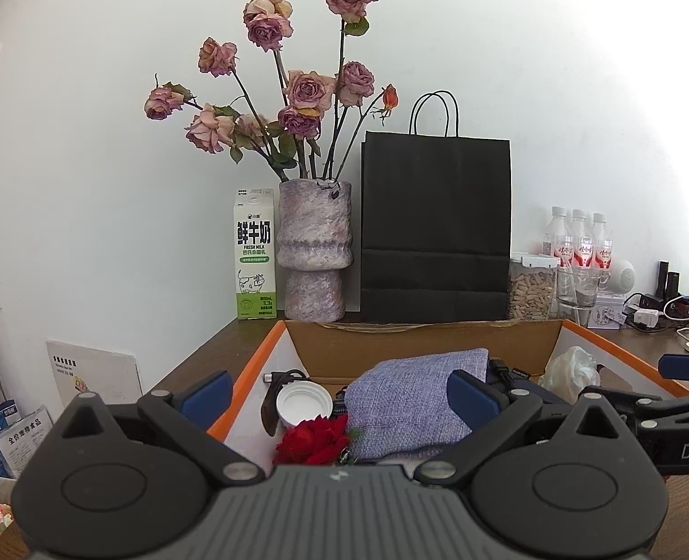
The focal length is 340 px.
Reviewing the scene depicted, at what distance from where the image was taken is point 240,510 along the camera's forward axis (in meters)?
0.045

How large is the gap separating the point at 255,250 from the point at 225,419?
1.440ft

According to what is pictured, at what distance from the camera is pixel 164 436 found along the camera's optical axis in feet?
0.223

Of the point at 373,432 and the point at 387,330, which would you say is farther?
the point at 387,330

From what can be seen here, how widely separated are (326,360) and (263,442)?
15.9 centimetres

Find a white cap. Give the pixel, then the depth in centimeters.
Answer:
(303, 404), 23.3 centimeters

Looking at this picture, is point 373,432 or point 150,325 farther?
point 150,325

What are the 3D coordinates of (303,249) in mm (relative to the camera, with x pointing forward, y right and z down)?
(537, -65, -50)

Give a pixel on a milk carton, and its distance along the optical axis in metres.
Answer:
(255, 258), 0.571 metres

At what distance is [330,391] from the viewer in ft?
1.091

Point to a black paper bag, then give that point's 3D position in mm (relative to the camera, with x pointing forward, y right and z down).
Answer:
[435,231], at (532, 148, -79)

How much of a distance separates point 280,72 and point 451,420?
48.7cm

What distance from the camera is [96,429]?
68mm

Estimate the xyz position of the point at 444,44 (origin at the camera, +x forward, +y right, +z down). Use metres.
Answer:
(0.568, 0.214, -0.503)

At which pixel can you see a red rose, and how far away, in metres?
[313, 441], 0.183 metres

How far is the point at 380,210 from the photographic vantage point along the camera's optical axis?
535 mm

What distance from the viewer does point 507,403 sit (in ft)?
0.298

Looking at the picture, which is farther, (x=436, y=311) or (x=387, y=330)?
(x=436, y=311)

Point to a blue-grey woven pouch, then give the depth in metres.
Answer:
(411, 407), 0.193 metres

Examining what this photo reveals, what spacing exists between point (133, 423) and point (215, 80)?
753 millimetres

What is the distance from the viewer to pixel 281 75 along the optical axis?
0.427 meters

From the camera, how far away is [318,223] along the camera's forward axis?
528mm
